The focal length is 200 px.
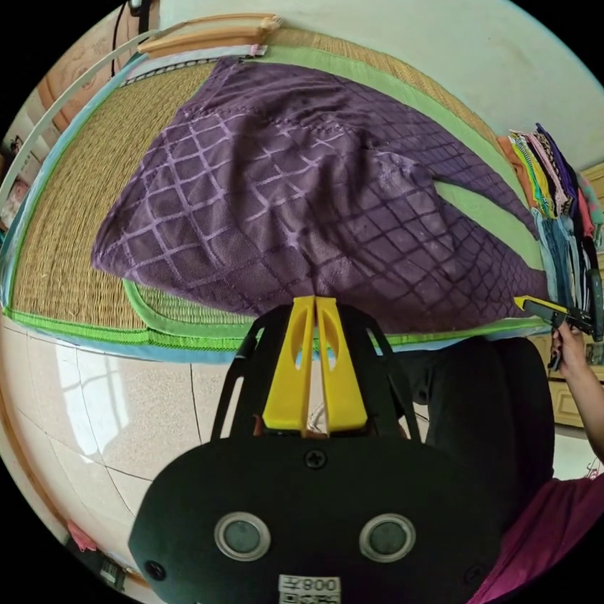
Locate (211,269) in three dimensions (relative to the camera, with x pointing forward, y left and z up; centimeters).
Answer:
(23.3, 11.2, 4.0)

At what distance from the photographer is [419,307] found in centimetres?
29.0

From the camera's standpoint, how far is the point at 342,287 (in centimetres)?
26.5

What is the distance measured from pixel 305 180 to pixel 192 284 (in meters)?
0.212

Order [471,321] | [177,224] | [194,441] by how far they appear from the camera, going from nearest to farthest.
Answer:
[177,224]
[471,321]
[194,441]

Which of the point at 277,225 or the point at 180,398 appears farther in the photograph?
the point at 180,398

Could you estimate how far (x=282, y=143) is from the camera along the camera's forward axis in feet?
0.880

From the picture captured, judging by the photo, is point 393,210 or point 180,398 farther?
point 180,398

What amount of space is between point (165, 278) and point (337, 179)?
28.1 centimetres

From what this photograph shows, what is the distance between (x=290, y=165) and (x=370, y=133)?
20.5 cm

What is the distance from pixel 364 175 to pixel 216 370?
3.062 ft

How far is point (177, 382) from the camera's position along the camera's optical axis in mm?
820

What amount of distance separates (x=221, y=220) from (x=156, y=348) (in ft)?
0.615

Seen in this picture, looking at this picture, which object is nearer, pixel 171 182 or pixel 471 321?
pixel 171 182

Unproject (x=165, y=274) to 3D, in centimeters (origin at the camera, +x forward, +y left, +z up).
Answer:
(21.6, 16.8, 3.4)

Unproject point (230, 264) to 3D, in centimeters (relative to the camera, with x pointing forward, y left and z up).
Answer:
(24.0, 8.9, 4.6)

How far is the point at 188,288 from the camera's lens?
22.2 centimetres

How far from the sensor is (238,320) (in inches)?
9.46

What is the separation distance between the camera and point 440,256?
308mm

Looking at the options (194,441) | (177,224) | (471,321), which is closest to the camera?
(177,224)

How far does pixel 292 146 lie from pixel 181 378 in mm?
997

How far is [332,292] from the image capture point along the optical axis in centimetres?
26.2

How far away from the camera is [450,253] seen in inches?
12.30
